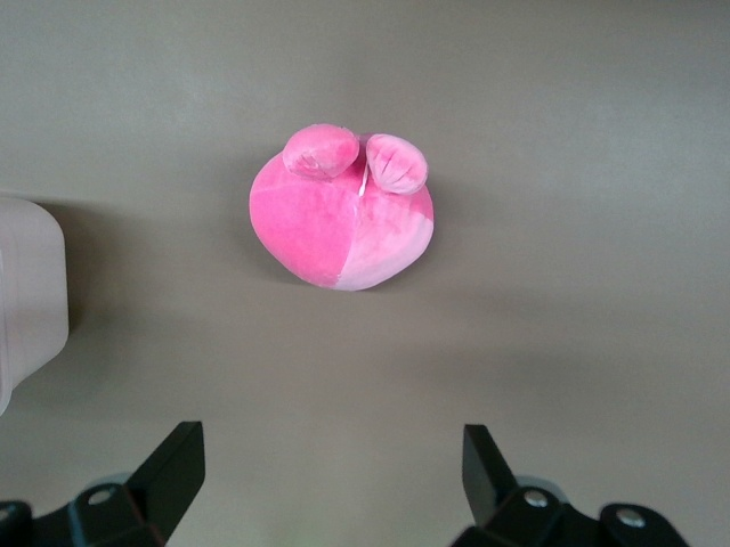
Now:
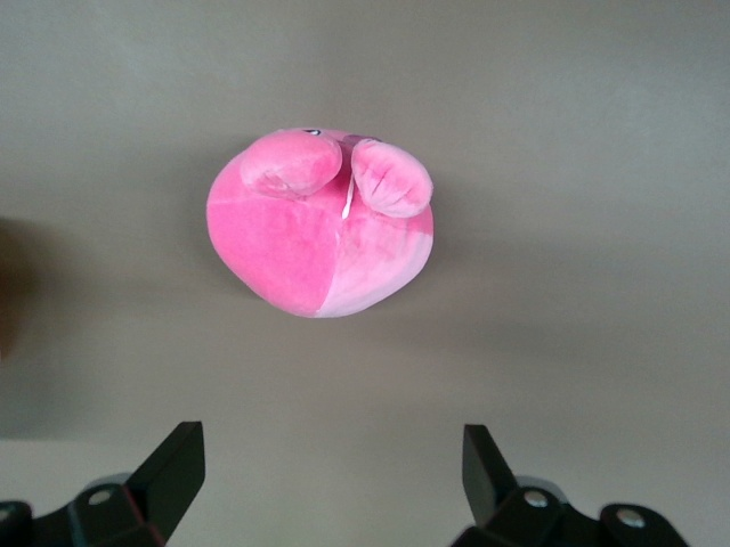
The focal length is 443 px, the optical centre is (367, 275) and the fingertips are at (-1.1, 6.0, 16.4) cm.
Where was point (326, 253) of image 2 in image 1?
[346, 223]
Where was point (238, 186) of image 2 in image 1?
[278, 175]
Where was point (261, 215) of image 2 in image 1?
[296, 196]
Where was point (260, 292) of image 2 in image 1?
[291, 264]
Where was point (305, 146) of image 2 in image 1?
[332, 134]
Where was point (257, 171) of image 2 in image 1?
[296, 154]
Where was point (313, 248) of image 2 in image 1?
[335, 220]
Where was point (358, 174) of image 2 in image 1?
[371, 159]
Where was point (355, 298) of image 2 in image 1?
[369, 266]
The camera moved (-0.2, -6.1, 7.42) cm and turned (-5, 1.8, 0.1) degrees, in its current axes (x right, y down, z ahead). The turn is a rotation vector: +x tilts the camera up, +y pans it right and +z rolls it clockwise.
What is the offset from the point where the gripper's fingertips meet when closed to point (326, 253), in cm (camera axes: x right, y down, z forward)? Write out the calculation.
In image 1: (346, 223)
Lens distortion: small
Without the rotation = (346, 223) rotated by (5, -1.8, -0.1) degrees = (331, 183)
Parallax in y = 183 - 253 = -70 px
Pixels from centre = 183 - 275 = -92 px
Depth = (focal length * move down - pixels from centre * move ahead) / parallax = (443 * (-6.1) - (-92) * 7.42) / (-70) = (-2702.3 - (-682.64)) / (-70) = -2019.66 / (-70) = 28.9 cm
Right of the camera = (x - centre x) * depth / focal length = (326 - 367) * 28.9 / 443 = -2.7 cm
Down from the camera = (y - centre y) * depth / focal length = (253 - 275) * 28.9 / 443 = -1.4 cm
From the fingertips = (right, down, depth) - fingertips = (-2.7, -1.4, 28.9) - (-1.1, 6.0, 16.4) = (-1.6, -7.4, 12.5) cm
Between the fingers? no
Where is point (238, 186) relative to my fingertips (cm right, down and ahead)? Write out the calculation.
In image 1: (278, 175)
Lens distortion: small
Without the rotation = (278, 175) rotated by (5, -1.8, -0.1) degrees = (261, 133)
Parallax in y = 133 - 186 = -53 px
Pixels from centre = 133 - 275 = -142 px
Depth = (focal length * move down - pixels from centre * move ahead) / parallax = (443 * (-6.1) - (-142) * 7.42) / (-53) = (-2702.3 - (-1053.64)) / (-53) = -1648.66 / (-53) = 31.1 cm
Right of the camera = (x - centre x) * depth / focal length = (238 - 367) * 31.1 / 443 = -9.1 cm
Down from the camera = (y - centre y) * depth / focal length = (186 - 275) * 31.1 / 443 = -6.2 cm
From the fingertips = (right, down, depth) - fingertips = (-9.1, -6.2, 31.1) - (-1.1, 6.0, 16.4) = (-8.0, -12.2, 14.7) cm
Between the fingers? no
